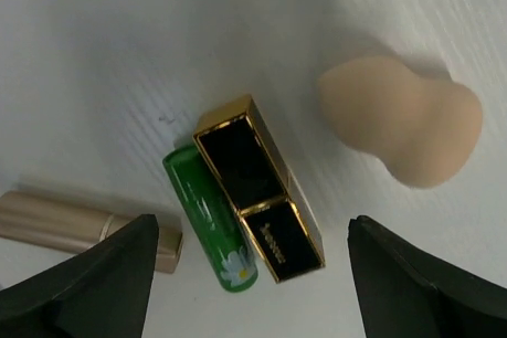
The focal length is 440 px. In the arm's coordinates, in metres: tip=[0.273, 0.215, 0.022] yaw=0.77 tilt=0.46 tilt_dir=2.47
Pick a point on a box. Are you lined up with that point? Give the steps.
Box: at (238, 149)
Where the gripper would land: (255, 197)
Gap right in the image: about -0.006 m
Gap up in the image: about 0.020 m
Image right, in the arm's axes = (cos(yaw), sin(yaw)) = (cos(0.77), sin(0.77)) = (0.718, 0.696)
Image up, in the arm's axes = (-sin(yaw), cos(yaw)) = (-0.696, 0.718)
Move = gap right * image right + gap up * image up = -0.006 * (0.718, 0.696) + 0.020 * (-0.696, 0.718) = (-0.018, 0.010) m
Goal = tip + move = (0.273, 0.215) + (-0.018, 0.010) = (0.255, 0.225) m
Length of the move = sqrt((-0.018)^2 + 0.010^2) = 0.021 m
Lined up (within 0.02 m)? 0.021 >= 0.02, so no
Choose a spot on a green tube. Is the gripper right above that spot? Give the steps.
Green tube: at (209, 211)
Where the gripper would land: (255, 197)
Gap right in the image: about -0.018 m
Gap up in the image: about -0.009 m
Image right, in the arm's axes = (cos(yaw), sin(yaw)) = (cos(0.77), sin(0.77)) = (0.718, 0.696)
Image up, in the arm's axes = (-sin(yaw), cos(yaw)) = (-0.696, 0.718)
Move = gap right * image right + gap up * image up = -0.018 * (0.718, 0.696) + (-0.009) * (-0.696, 0.718) = (-0.007, -0.019) m
Goal = tip + move = (0.273, 0.215) + (-0.007, -0.019) = (0.266, 0.196) m
Length of the move = sqrt((-0.007)^2 + (-0.019)^2) = 0.02025 m
Lined up (within 0.02 m)? 0.02025 >= 0.02, so no
